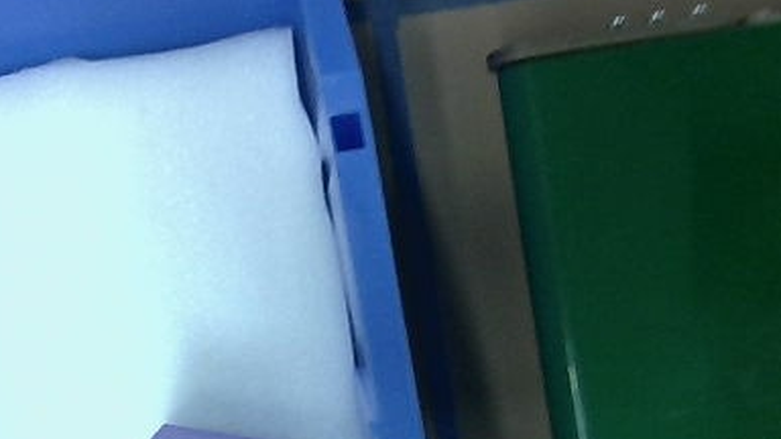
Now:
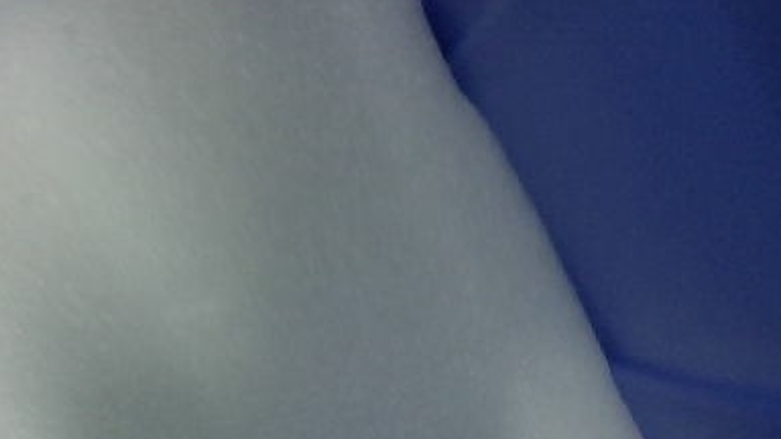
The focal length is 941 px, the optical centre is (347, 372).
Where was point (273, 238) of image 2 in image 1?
[209, 246]
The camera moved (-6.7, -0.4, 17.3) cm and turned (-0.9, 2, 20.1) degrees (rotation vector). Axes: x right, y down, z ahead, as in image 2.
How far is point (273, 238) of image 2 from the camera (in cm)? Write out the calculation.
In image 1: (209, 246)
Lens distortion: small
Without the rotation = (209, 246) rotated by (0.9, -2, -20.1) degrees = (138, 292)
Parallax in x = 138 - 273 = -135 px
Pixels from centre = 138 - 347 = -209 px
Depth = (focal length * move right - pixels from centre * move ahead) / parallax = (941 * (-6.7) - (-209) * 17.3) / (-135) = (-6304.7 - (-3615.7)) / (-135) = -2689 / (-135) = 19.9 cm
